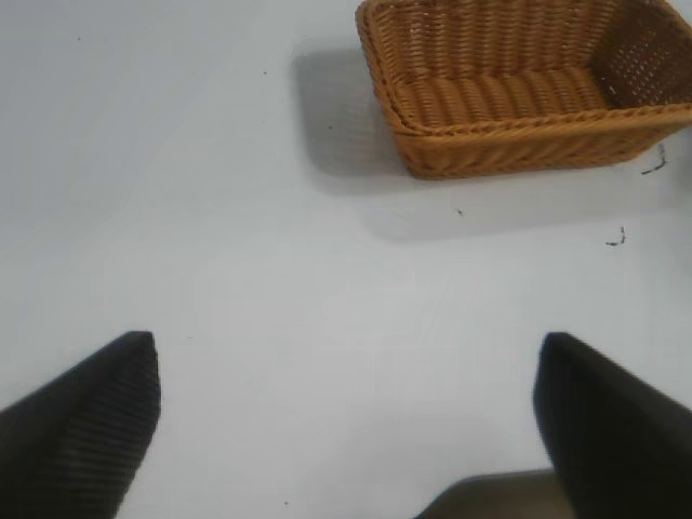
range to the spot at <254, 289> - 38.2 centimeters.
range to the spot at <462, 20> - 47.8 centimeters.
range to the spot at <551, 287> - 38.7 centimeters.
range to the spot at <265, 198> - 42.9 centimeters.
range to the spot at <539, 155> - 41.9 centimeters.
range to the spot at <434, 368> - 35.1 centimeters.
